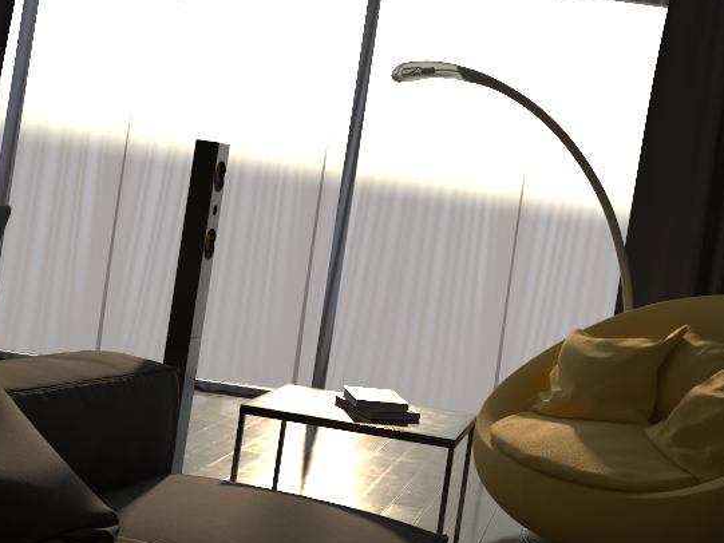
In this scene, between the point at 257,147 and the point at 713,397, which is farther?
the point at 257,147

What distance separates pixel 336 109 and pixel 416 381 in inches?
61.2

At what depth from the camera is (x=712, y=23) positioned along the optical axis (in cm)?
587

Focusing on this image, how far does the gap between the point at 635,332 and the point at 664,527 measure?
136 cm

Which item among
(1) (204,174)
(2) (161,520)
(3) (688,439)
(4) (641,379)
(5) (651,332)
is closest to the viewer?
(2) (161,520)

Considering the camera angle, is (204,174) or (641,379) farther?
(641,379)

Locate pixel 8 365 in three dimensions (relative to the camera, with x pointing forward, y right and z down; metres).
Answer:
(2.80, -0.79, 0.21)

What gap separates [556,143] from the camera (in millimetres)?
6340

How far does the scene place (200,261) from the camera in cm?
353

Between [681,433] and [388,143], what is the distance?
2.98 metres

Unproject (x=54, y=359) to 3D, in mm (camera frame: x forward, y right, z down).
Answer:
(2990, -741, 209)

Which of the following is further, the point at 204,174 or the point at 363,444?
the point at 363,444

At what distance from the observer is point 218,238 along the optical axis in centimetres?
663

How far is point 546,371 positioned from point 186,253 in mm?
1945

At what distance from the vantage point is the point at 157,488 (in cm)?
290

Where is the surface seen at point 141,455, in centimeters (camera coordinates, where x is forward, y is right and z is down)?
(302, -54, 45)

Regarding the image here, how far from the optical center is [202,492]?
2.83 metres

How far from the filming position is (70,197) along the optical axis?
6703mm

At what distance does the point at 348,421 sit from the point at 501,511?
1.73 metres

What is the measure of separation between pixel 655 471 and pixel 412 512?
1075 millimetres

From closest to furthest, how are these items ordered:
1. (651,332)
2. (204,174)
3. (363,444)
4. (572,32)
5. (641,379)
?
(204,174) < (641,379) < (651,332) < (363,444) < (572,32)

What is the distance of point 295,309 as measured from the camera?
6.56 metres

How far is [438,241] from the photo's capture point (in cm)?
641
